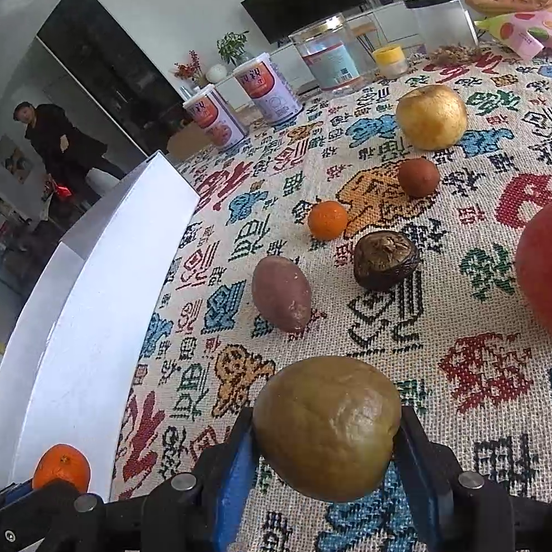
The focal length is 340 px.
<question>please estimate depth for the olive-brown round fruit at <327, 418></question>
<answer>9.6 cm</answer>
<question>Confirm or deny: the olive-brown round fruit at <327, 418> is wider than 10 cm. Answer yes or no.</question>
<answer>no</answer>
